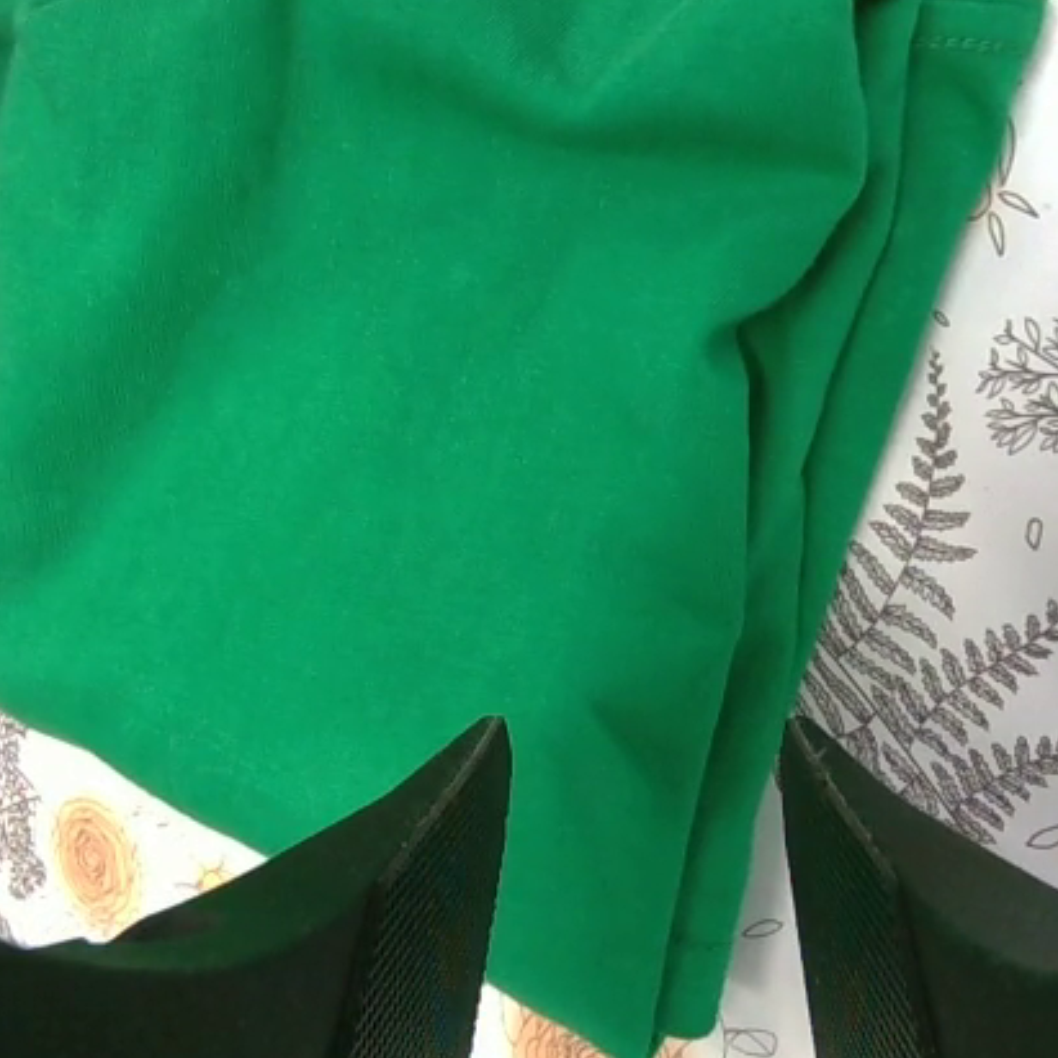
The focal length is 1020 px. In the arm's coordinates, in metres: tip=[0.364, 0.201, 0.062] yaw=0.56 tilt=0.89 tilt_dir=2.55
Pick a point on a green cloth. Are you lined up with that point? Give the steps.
Green cloth: pixel (413, 356)
Going straight down, the gripper lands at: (710, 713)
Error right in the image ≈ -0.056 m
Error up in the image ≈ 0.062 m
Image right, in the arm's axes = (cos(yaw), sin(yaw)) = (cos(0.56), sin(0.56)) = (0.847, 0.531)
Image up, in the arm's axes = (-sin(yaw), cos(yaw)) = (-0.531, 0.847)
Move = error right * image right + error up * image up = -0.056 * (0.847, 0.531) + 0.062 * (-0.531, 0.847) = (-0.080, 0.023) m
Goal = tip + move = (0.364, 0.201) + (-0.080, 0.023) = (0.284, 0.224) m
Length of the move = sqrt((-0.080)^2 + 0.023^2) = 0.083 m
Lined up (within 0.02 m)? 0.083 >= 0.02, so no
